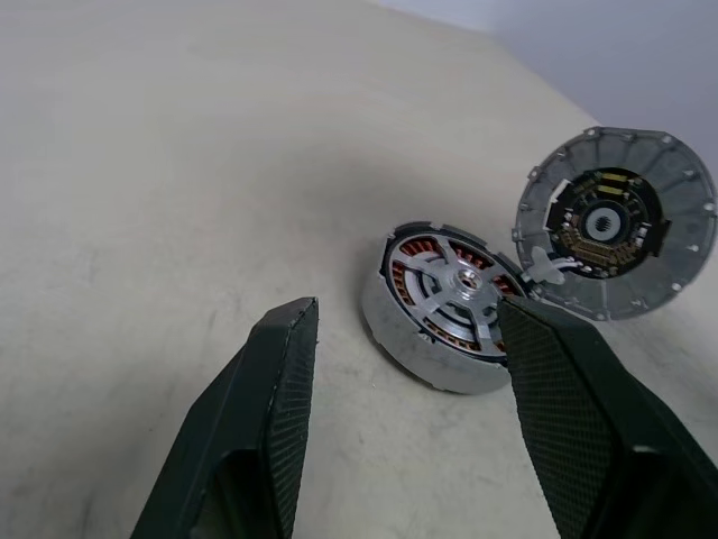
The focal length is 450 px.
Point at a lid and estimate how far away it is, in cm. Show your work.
Pixel: (619, 202)
Opposite edges: (606, 319), (622, 130)
Size in the image = √((622 − 606)² + (319 − 130)²) = 190 px
Actual size ≈ 8.6 cm
Distance from the camera = focal length × actual size ÷ size in the image = 450 × 8.6 ÷ 190 = 20.4 cm
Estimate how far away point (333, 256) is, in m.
0.256
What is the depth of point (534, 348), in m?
0.085
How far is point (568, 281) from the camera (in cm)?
22.5
